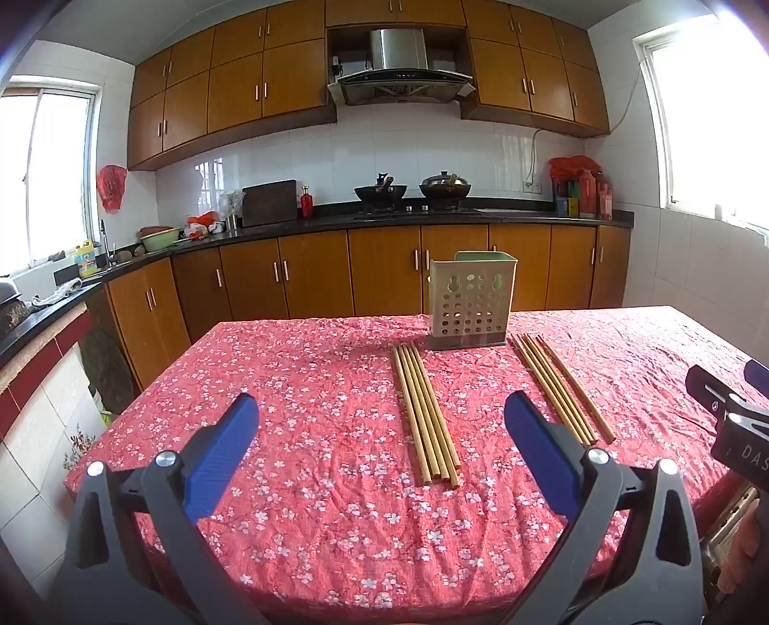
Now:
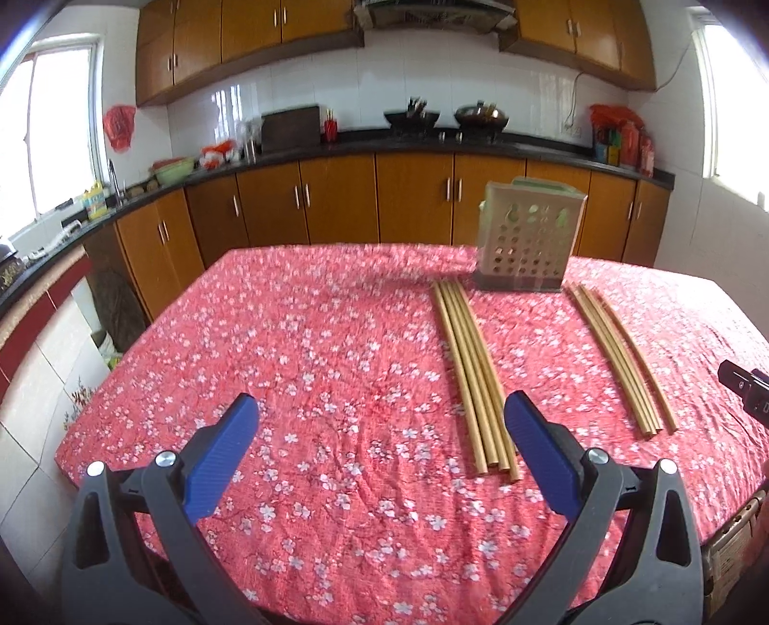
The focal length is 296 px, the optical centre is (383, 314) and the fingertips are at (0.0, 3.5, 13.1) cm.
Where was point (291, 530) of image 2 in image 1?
[280, 527]
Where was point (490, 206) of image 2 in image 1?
[434, 280]
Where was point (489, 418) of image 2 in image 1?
[433, 443]
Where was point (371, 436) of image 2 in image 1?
[341, 460]
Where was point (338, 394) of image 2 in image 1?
[315, 433]
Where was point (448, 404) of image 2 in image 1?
[401, 436]
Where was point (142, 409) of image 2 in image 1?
[152, 446]
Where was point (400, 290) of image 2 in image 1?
[365, 354]
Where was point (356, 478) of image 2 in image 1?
[329, 489]
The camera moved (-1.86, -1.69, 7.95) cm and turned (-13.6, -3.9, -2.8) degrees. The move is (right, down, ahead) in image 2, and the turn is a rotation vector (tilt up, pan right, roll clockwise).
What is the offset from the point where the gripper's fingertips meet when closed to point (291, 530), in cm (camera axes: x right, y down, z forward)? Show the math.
Same point in image 1: (280, 527)
Lens distortion: large, but it mostly cancels out here
Without the rotation = (280, 527) rotated by (13.6, 3.9, 2.8) degrees = (306, 428)
Parallax in y = 428 - 530 = -102 px
Pixels from centre = 428 - 314 = 114 px
Depth = (focal length * move down - pixels from centre * move ahead) / parallax = (296 * (-1.69) - 114 * 7.95) / (-102) = (-500.24 - 906.3) / (-102) = -1406.54 / (-102) = 13.8 cm
Right of the camera: about -5.5 cm
Down from the camera: about 13.1 cm
From the fingertips = (right, down, depth) - fingertips = (-5.5, 13.1, 13.8) - (0.0, 3.5, 13.1) = (-5.5, 9.6, 0.7) cm
Would closing now pinch that exact spot? no
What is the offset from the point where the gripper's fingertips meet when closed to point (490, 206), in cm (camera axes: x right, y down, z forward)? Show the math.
Same point in image 1: (434, 280)
Lens distortion: too large to triangulate
Estimated depth: about 30.7 cm
Right of the camera: about 12.3 cm
Down from the camera: about -12.2 cm
From the fingertips = (right, down, depth) - fingertips = (12.3, -12.2, 30.7) - (0.0, 3.5, 13.1) = (12.3, -15.7, 17.6) cm
Would closing now pinch that exact spot? no
